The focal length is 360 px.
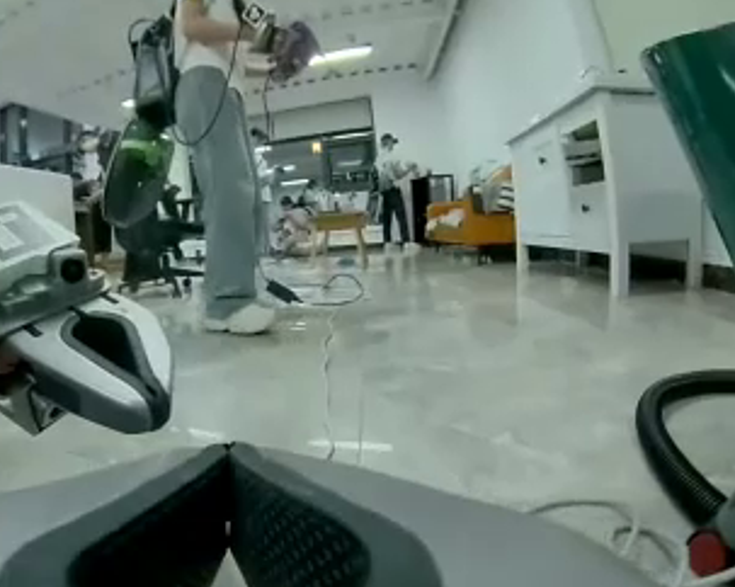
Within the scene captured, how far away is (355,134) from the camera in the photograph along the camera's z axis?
5.238 m

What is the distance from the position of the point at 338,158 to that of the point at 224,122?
4497 mm

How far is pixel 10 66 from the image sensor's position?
8.280ft

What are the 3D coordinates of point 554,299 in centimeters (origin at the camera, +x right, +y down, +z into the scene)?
(70.1, 2.7, 141.6)

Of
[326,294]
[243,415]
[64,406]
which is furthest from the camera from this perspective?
[326,294]

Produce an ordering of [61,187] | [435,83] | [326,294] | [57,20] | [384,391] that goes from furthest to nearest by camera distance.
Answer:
[435,83]
[57,20]
[326,294]
[61,187]
[384,391]

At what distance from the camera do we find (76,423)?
467 mm

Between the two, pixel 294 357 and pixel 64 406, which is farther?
pixel 294 357

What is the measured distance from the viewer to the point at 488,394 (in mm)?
661

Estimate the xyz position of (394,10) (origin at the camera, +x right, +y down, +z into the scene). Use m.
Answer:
(0.525, -3.226, 3.763)

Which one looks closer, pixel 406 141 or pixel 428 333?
pixel 428 333

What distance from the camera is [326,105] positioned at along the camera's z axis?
17.224ft

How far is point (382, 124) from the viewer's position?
208.23 inches

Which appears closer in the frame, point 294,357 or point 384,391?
point 384,391

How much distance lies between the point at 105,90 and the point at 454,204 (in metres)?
4.973

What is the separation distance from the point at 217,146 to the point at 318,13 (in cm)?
379.1

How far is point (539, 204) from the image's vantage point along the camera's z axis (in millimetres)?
1909

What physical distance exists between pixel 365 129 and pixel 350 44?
4.162 feet

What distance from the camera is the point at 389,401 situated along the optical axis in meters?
0.640

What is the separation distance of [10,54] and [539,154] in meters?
5.162

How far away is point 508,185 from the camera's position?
8.262ft

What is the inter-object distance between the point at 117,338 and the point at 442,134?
573.1cm

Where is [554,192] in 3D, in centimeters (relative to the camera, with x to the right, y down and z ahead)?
(89.2, -44.7, 173.5)
